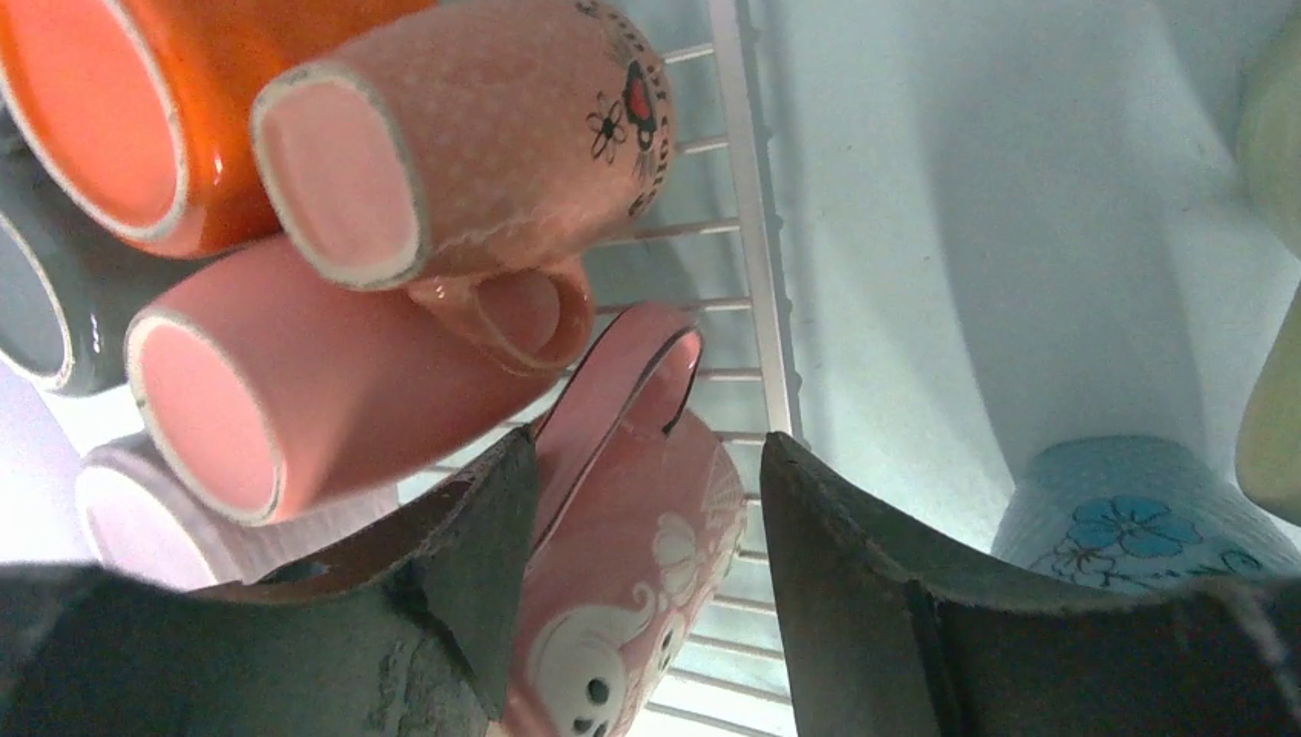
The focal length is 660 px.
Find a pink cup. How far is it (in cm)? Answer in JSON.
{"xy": [309, 387], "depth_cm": 15.0}
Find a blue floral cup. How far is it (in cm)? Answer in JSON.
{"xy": [1126, 522], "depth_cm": 15.3}
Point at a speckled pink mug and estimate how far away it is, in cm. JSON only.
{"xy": [638, 525], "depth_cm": 17.3}
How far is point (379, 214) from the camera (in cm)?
12.8
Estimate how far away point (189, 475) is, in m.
0.17
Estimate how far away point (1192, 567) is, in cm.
13.4
